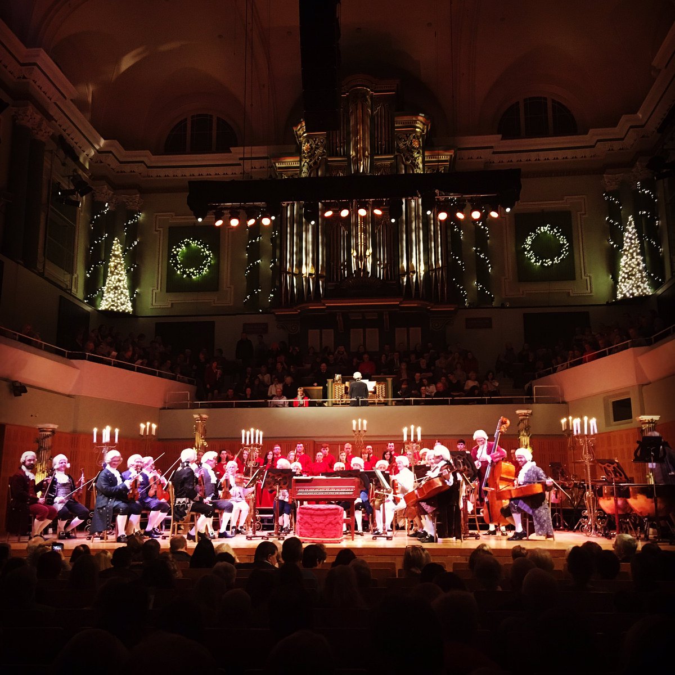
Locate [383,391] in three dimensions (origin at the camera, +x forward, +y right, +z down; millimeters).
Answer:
(18328, 1193, 1396)

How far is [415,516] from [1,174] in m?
12.5

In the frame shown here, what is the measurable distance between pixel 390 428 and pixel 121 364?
696cm

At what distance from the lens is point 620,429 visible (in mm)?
15992

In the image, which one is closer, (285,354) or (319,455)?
(319,455)

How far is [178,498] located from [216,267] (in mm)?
12386

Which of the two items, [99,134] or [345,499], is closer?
[345,499]

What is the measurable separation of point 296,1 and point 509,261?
989 centimetres

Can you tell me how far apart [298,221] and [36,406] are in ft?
30.1

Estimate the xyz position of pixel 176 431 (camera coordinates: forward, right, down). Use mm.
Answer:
(18656, -4204, 2452)

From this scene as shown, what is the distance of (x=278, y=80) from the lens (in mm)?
22641

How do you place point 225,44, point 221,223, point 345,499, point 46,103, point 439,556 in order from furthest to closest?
1. point 225,44
2. point 46,103
3. point 221,223
4. point 345,499
5. point 439,556

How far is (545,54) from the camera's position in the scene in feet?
72.1

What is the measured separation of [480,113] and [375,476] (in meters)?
14.7

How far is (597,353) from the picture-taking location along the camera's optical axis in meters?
16.5

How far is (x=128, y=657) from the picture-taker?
211cm

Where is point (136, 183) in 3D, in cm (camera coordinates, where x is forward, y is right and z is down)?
(2291, -646, -496)

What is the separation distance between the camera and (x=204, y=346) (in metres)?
22.4

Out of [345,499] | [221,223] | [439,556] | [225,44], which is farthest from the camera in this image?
[225,44]

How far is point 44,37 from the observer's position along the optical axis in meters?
17.6

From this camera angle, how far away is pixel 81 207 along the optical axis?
69.0ft

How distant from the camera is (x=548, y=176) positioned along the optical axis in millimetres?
22438

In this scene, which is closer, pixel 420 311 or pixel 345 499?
pixel 345 499
